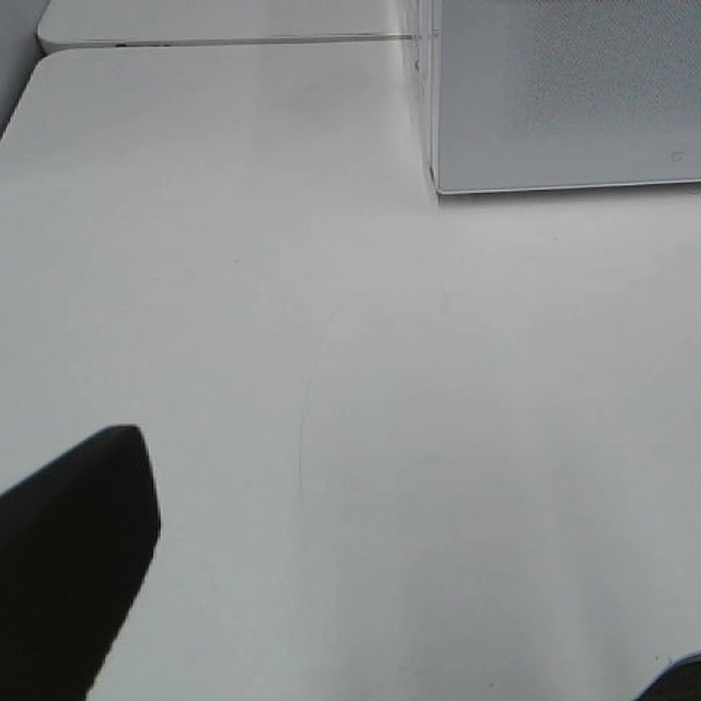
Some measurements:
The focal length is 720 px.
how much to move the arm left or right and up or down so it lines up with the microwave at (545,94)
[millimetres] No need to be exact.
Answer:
76 millimeters to the right, 41 millimeters up
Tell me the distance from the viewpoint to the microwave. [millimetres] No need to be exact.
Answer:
Around 479 millimeters
